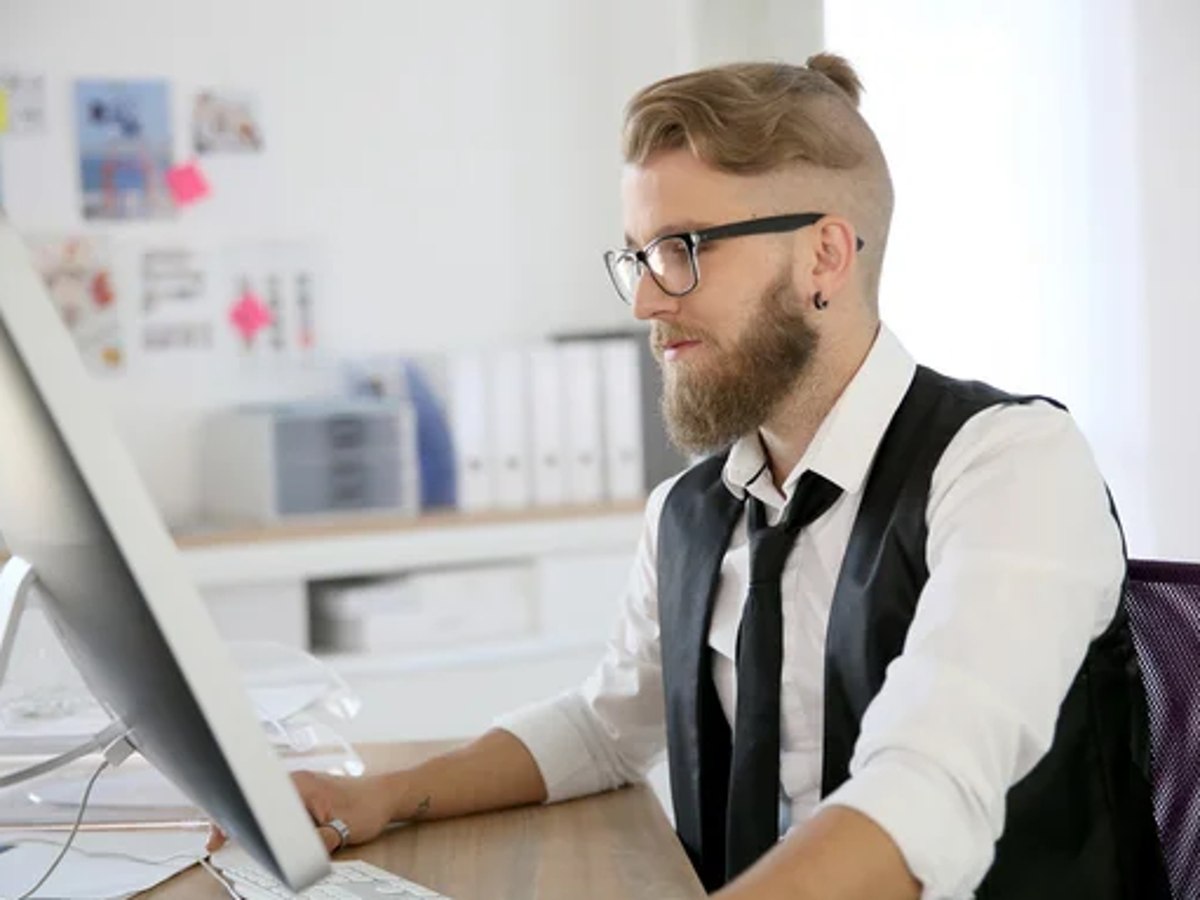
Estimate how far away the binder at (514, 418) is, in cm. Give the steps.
Opposite edges: (507, 349), (514, 508)
True span ≈ 34.4 cm
Span in pixels = √((514 - 507)² + (508 - 349)²) = 159 px
Focal length ≈ 1530 px
Distance = focal length · true span / span in pixels = 1530 · 34.4 / 159 = 331.0 cm
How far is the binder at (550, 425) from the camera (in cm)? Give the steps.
Opposite edges: (544, 346), (550, 504)
True span ≈ 34.5 cm
Span in pixels = √((550 - 544)² + (504 - 346)²) = 158 px
Distance = focal length · true span / span in pixels = 1530 · 34.5 / 158 = 334.1 cm
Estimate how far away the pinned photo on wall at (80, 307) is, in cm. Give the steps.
Opposite edges: (58, 234), (118, 370)
True span ≈ 32.2 cm
Span in pixels = √((118 - 58)² + (370 - 234)²) = 149 px
Distance = focal length · true span / span in pixels = 1530 · 32.2 / 149 = 330.6 cm
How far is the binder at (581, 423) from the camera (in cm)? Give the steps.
Opposite edges: (578, 343), (589, 501)
True span ≈ 34.6 cm
Span in pixels = √((589 - 578)² + (501 - 343)²) = 158 px
Distance = focal length · true span / span in pixels = 1530 · 34.6 / 158 = 335.1 cm
